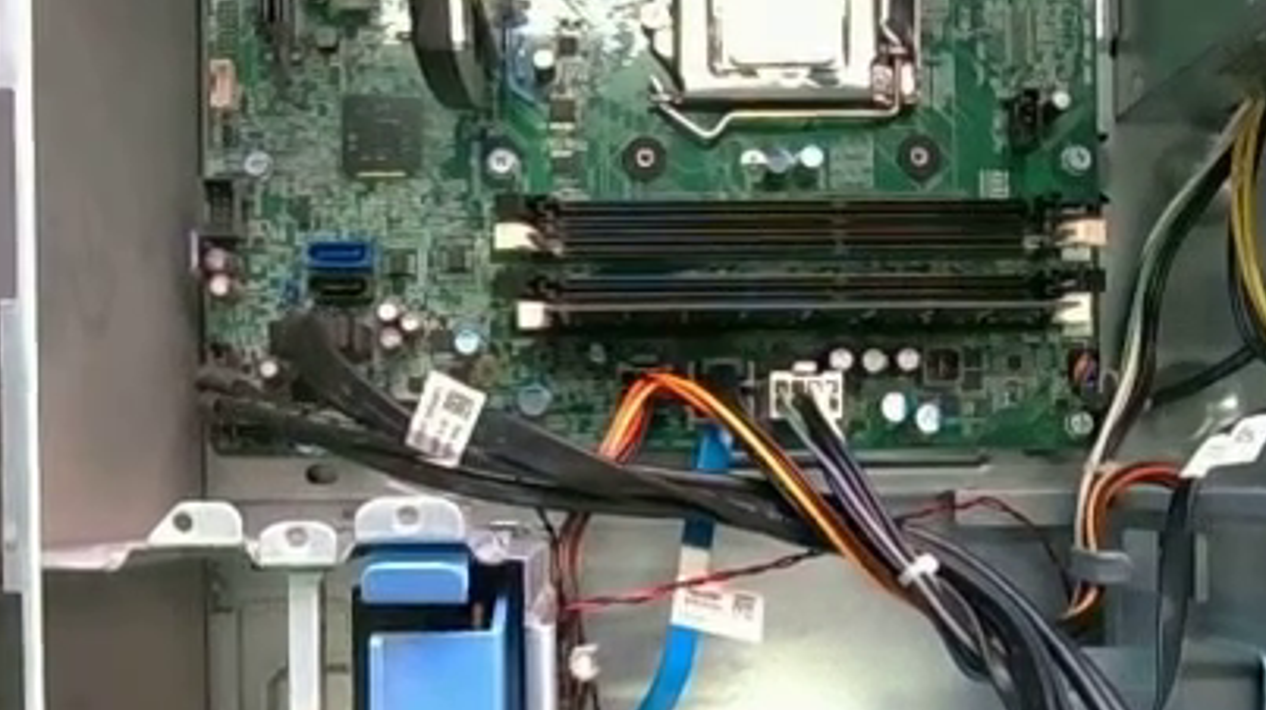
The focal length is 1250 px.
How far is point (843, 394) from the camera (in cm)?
33.4
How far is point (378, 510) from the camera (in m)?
0.198
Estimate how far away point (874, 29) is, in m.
0.334
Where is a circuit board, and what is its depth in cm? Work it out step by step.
Pixel: (369, 202)
Edge pixels: (205, 97), (1094, 97)
Size in the image = 1094 - 205 = 889 px
Physical size: about 24.0 cm
Distance = focal length * physical size / size in the image = 1250 * 24.0 / 889 = 33.7 cm
